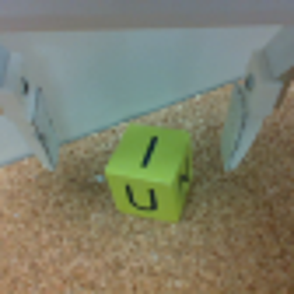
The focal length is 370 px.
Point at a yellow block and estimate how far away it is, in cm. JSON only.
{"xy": [152, 180], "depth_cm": 15.9}
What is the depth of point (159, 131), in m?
0.178
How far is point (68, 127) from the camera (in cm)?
22.6
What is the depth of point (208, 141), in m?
0.210
